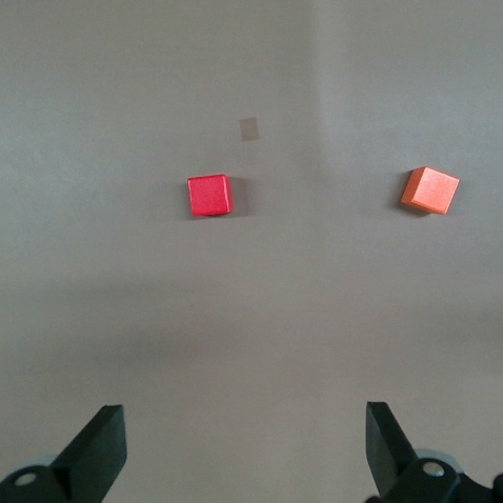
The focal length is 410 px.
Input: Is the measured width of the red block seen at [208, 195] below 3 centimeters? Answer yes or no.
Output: no
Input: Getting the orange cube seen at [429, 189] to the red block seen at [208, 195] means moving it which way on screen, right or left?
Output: left
